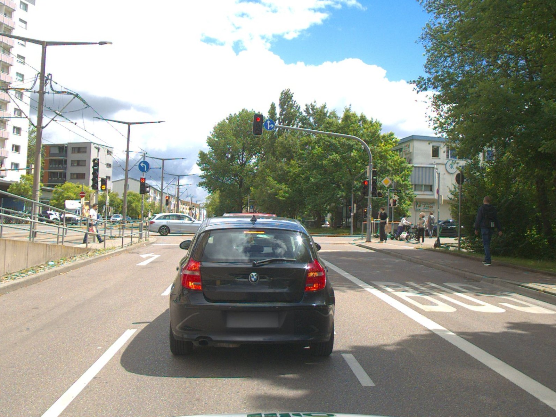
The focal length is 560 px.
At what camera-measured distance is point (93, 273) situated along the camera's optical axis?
1334 cm

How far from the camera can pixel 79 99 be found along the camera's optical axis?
94.1 feet

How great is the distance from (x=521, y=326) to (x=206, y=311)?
4798mm

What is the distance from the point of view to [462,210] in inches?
897

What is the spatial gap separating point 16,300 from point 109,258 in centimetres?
845

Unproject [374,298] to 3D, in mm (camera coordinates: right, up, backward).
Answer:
(1742, -1544, -10196)

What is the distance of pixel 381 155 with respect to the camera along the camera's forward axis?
57.4 m

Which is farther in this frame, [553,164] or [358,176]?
[358,176]

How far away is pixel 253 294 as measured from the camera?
514 cm

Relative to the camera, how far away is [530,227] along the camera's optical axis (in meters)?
24.0

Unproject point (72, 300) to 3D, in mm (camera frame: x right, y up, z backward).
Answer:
(-3403, -1455, -9219)

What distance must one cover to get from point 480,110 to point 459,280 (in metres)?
4.22

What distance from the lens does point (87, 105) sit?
30.0 m

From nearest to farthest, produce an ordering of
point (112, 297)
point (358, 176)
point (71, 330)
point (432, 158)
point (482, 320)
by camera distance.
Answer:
1. point (71, 330)
2. point (482, 320)
3. point (112, 297)
4. point (358, 176)
5. point (432, 158)

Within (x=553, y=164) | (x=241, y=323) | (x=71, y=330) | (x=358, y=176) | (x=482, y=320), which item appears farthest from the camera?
(x=358, y=176)

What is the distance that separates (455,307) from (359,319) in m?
2.16

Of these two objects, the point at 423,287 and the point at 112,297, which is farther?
the point at 423,287

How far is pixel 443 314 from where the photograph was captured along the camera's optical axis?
860 centimetres

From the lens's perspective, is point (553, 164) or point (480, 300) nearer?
point (480, 300)

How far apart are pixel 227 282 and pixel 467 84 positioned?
1333 cm

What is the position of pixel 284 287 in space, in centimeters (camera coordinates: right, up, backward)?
(6, -71, -530)

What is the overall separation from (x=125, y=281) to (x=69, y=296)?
82.4 inches

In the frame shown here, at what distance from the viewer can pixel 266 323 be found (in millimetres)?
5166
